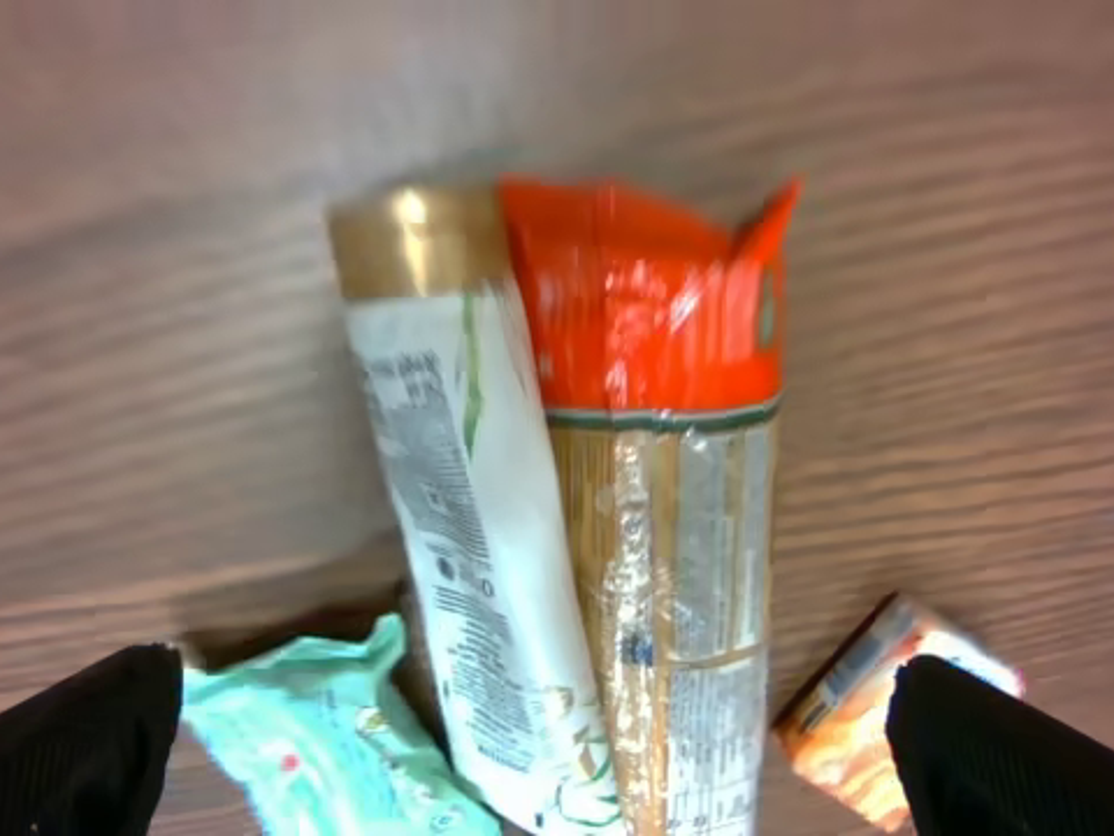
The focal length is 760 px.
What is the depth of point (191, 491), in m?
0.241
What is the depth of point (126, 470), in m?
0.237
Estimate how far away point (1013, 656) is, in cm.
29.1
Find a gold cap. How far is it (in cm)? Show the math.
Location: (418, 235)
Edge pixels: (336, 257), (503, 226)
Size in the image = √((503 - 336)² + (257 - 226)²) = 170 px
Real size ≈ 4.4 cm
Depth = focal length × real size / size in the image = 760 × 4.4 / 170 = 19.7 cm
